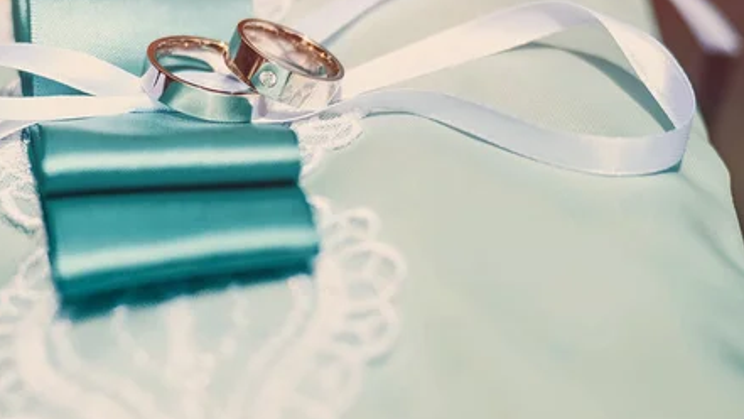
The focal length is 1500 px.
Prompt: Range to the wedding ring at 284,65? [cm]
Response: 27.1 centimetres

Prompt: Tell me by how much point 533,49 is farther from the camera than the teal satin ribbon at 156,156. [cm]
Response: 4.7 centimetres

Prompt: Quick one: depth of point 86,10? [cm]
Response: 29.5 centimetres

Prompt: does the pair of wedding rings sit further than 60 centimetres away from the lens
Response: no

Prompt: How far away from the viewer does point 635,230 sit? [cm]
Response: 27.2 centimetres

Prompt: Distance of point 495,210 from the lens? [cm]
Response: 27.2 centimetres

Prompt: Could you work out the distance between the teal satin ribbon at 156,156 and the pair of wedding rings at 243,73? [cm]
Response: 2.4 centimetres

